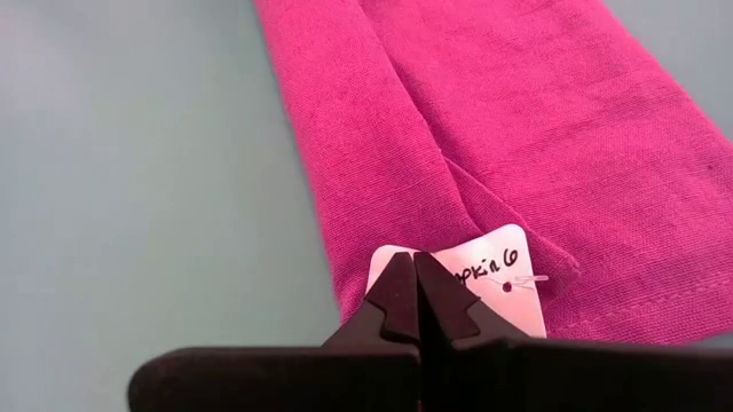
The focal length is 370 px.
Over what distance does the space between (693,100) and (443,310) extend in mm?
144

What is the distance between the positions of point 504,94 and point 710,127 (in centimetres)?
7.1

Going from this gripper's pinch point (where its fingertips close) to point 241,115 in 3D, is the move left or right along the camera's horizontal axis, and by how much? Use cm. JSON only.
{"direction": "left", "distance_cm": 6.6}

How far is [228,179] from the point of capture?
0.151 meters

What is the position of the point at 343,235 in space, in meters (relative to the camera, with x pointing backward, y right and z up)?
(-0.124, -0.009, -0.009)

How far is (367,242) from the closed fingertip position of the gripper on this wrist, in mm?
18

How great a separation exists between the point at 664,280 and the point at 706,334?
0.061ft

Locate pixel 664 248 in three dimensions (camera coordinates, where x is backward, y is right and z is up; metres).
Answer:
(-0.116, 0.093, -0.013)

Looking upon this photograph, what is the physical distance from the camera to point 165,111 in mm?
167

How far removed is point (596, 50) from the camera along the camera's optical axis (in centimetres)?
14.4

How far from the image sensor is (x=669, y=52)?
149mm

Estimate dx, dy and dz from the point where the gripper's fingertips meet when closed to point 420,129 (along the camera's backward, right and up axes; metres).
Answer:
(-0.019, 0.007, 0.045)

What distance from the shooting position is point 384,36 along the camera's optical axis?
0.155m

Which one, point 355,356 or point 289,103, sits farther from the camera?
point 289,103

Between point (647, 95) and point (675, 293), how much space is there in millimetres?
72

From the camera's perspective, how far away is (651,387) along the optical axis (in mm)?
35

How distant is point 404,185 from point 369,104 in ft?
0.111

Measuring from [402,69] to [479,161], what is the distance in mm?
50

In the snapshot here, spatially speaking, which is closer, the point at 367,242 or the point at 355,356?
the point at 355,356

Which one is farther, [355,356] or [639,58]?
[639,58]

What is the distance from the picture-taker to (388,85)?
0.135 m

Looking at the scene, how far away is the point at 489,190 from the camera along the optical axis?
127mm

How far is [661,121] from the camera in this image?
132 mm

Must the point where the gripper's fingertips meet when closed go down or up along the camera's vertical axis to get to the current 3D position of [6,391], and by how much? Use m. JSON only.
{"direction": "down", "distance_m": 0.047}

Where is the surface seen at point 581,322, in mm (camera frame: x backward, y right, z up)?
(-115, 66, -36)
